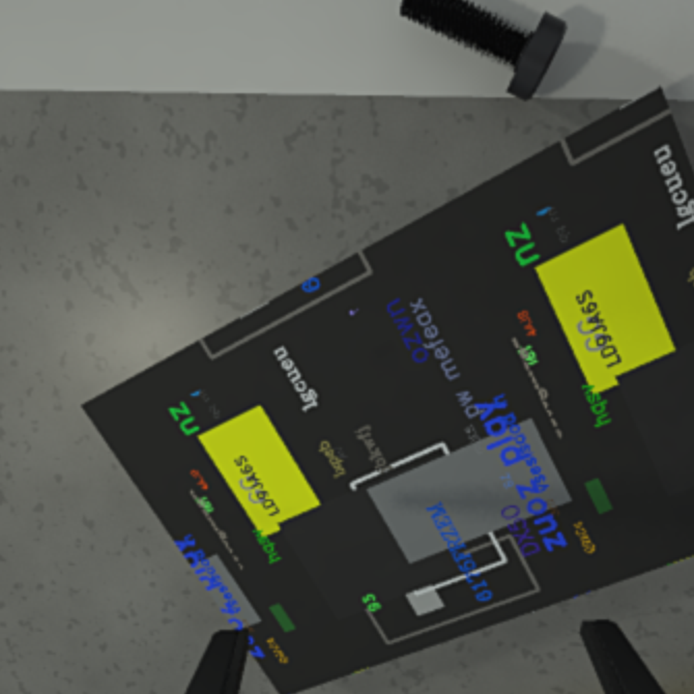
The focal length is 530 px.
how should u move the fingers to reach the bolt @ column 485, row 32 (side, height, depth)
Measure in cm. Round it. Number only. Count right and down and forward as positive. [2, -13, 7]
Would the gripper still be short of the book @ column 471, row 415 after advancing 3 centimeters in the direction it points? yes
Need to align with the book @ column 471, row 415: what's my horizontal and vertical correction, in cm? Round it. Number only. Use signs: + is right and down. [2, -3]
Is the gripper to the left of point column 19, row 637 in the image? no
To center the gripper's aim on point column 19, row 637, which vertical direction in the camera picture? down
